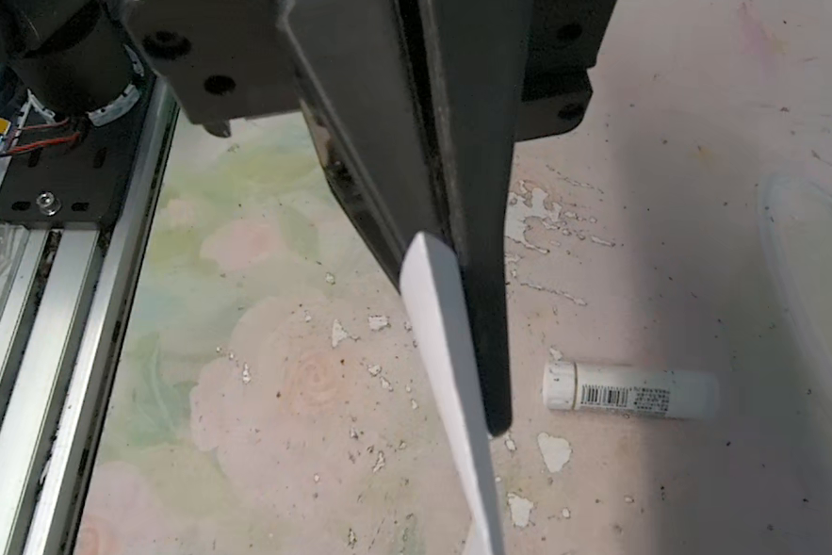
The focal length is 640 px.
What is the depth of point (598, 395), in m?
0.356
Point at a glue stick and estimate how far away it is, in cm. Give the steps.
Location: (630, 391)
Opposite edges: (545, 384), (716, 398)
Size in pixels = sqrt((716 - 545)**2 + (398 - 384)**2) = 172 px
Actual size ~ 9.9 cm
Depth = focal length * actual size / size in pixels = 640 * 9.9 / 172 = 36.8 cm
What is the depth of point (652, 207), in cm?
44.2
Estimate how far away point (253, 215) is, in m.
0.415
